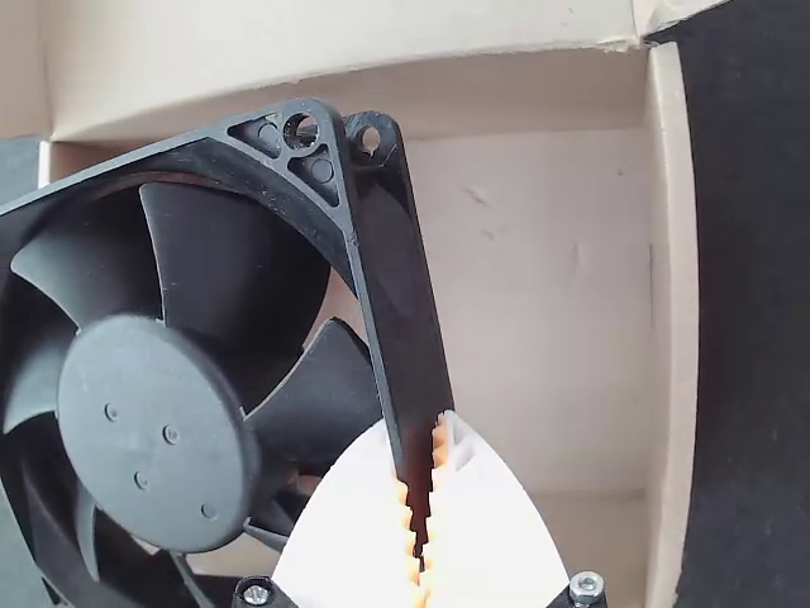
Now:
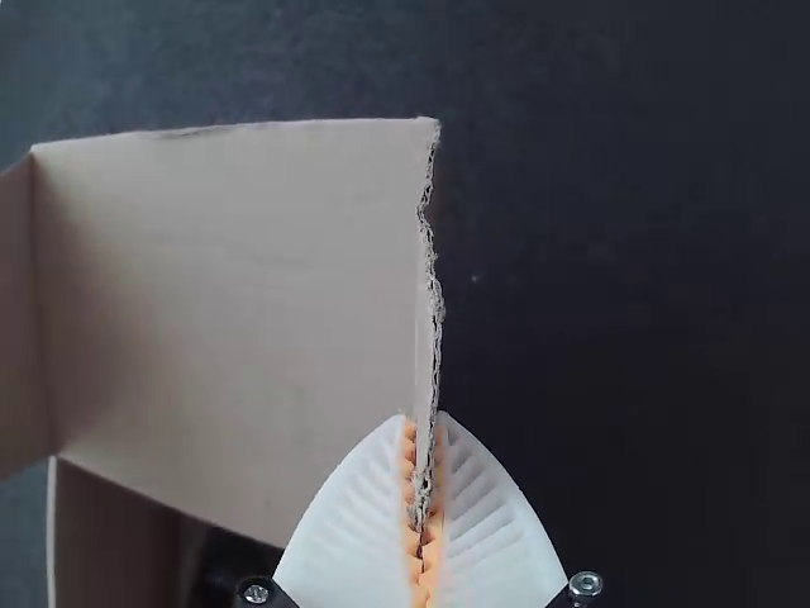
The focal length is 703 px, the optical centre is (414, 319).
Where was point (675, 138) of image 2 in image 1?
out of view
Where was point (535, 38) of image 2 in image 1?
out of view
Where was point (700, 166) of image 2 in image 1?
out of view
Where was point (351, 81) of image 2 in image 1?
out of view
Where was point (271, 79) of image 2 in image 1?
out of view
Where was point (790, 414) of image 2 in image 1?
out of view
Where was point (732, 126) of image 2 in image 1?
out of view
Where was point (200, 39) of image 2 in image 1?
out of view
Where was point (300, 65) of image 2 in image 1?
out of view
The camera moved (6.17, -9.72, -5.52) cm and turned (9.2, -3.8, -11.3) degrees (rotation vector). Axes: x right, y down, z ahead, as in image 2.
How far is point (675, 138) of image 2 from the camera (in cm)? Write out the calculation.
In image 1: out of view, so can't triangulate
Estimated depth ≈ 26.5 cm
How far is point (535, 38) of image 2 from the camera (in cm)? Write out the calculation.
In image 1: out of view, so can't triangulate
Estimated depth ≈ 29.6 cm
